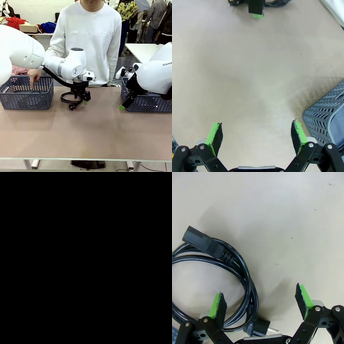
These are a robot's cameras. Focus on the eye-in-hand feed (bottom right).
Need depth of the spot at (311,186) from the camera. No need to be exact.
13cm
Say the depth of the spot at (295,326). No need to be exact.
20cm
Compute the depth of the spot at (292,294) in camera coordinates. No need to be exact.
18cm
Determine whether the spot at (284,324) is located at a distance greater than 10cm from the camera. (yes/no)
yes
